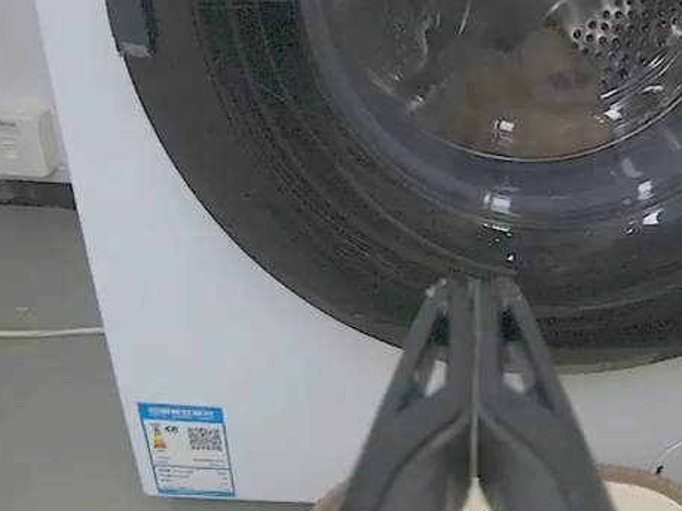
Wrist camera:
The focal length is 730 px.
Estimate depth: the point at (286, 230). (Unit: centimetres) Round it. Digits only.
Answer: 48
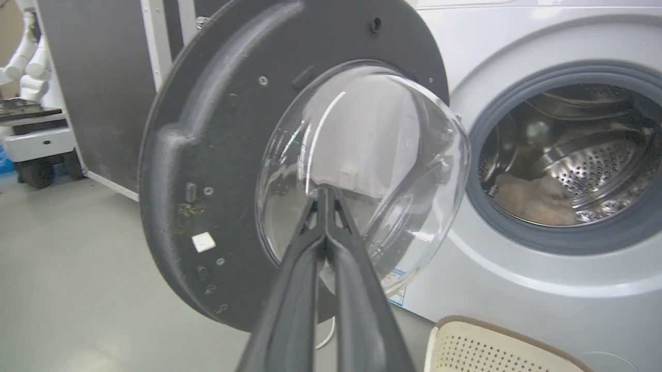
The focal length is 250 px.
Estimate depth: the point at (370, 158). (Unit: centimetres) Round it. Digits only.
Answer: 28
